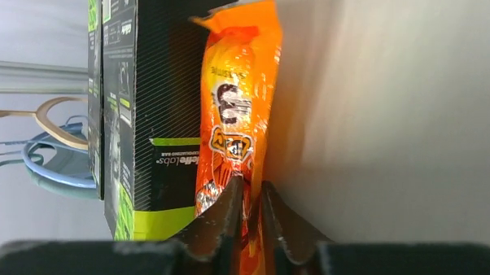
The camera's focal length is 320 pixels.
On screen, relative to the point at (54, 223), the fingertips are higher.
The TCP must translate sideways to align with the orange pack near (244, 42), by 0.1 in to the left.
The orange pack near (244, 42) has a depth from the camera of 5.0 in.
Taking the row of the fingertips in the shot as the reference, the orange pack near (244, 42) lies above it.
